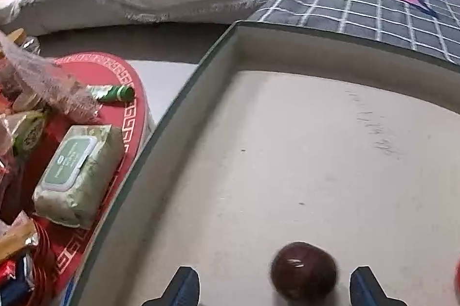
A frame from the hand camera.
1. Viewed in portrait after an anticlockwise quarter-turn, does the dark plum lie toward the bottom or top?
Top.
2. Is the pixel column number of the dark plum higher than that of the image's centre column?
Yes.
